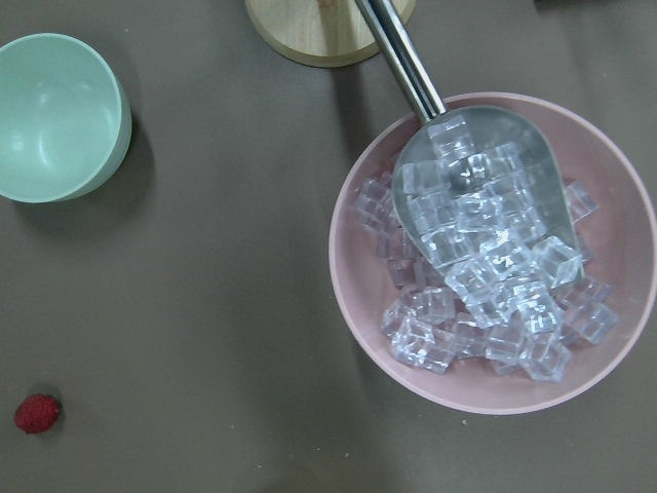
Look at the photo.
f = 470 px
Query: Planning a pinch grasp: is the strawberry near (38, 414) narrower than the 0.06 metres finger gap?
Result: yep
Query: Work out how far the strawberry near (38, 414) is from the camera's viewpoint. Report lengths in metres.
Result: Approximately 0.385 metres.
